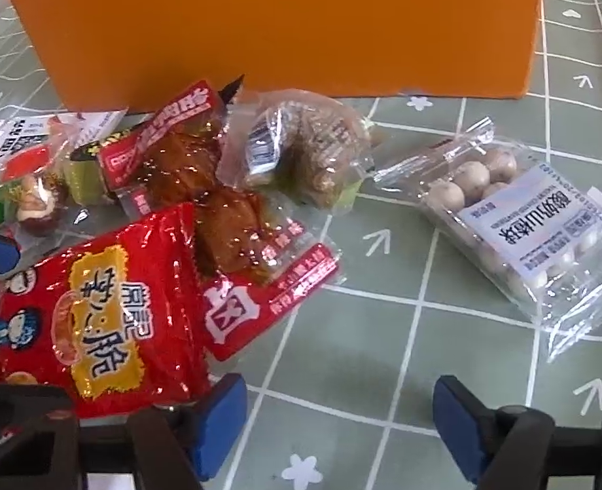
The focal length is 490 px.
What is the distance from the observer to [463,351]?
167 millimetres

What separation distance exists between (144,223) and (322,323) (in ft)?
0.27

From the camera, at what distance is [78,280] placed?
0.18 meters

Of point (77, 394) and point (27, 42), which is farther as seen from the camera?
point (27, 42)

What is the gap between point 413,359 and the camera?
0.555 ft

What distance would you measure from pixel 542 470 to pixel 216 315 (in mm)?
143

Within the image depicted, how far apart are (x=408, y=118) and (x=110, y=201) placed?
0.520 feet

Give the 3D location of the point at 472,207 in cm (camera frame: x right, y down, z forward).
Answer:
(6.7, -1.5, 18.5)

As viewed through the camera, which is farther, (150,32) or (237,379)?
(150,32)

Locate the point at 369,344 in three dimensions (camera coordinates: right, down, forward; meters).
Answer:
(0.025, 0.036, 0.176)

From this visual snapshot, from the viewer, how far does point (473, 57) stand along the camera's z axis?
0.23 meters

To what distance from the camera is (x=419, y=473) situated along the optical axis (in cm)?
14.4

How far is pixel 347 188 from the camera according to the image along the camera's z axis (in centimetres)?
19.5

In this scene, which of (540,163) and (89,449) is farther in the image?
(540,163)

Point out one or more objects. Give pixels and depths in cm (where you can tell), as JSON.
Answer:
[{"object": "clear nut bag", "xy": [301, 141]}, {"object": "red crisp packet", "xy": [99, 312], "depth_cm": 17.5}]

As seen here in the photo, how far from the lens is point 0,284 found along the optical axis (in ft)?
0.63

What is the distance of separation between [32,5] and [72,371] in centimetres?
20.7

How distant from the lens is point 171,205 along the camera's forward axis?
205mm
